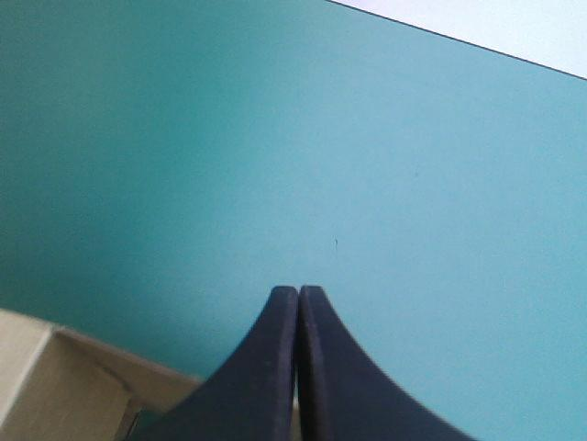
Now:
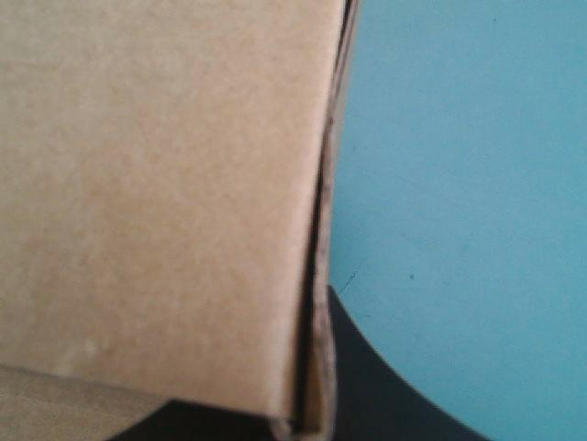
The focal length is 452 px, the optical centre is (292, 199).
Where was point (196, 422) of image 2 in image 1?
on the gripper
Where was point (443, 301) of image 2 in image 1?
out of view
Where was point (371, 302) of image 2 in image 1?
out of view
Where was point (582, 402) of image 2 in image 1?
out of view
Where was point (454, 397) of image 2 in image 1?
out of view
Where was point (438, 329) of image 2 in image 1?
out of view
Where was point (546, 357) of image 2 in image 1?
out of view
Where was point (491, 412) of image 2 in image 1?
out of view
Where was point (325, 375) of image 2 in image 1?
on the gripper
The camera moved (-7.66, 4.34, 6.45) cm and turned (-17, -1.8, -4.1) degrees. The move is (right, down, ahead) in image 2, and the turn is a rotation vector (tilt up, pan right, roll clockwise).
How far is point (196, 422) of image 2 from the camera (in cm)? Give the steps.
Same point in image 1: it moves with the camera, so can't triangulate
Depth by eye ≈ 6.3 cm
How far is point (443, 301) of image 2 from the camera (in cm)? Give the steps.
Same point in image 1: out of view, so can't triangulate
Depth by eye ≈ 28.5 cm
